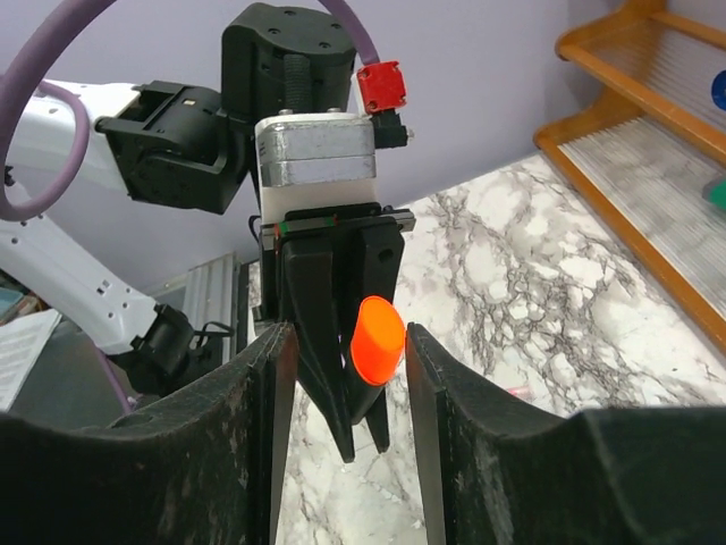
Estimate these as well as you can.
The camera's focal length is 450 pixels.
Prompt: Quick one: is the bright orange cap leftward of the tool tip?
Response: no

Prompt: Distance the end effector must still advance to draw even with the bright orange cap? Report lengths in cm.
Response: 1.5

